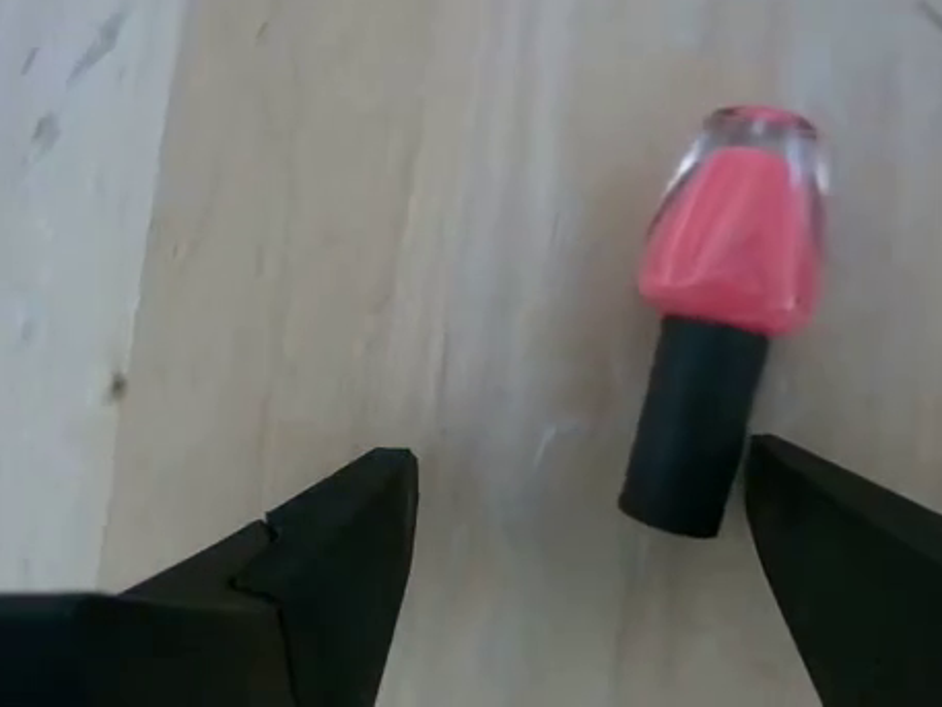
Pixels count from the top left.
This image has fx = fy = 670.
1. What is the lateral distance, with direction, from the gripper tips to the dark cap? Use a full sentence.
Laterally, the dark cap lies away from the gripper tips by 0.014 metres right.
2. Is the dark cap higher or lower than the gripper's aim point in the wrist camera, and by what distance? Use a full sentence.
In the tool frame, the up-or-down offset from the tool line to the dark cap is 0.011 metres up.
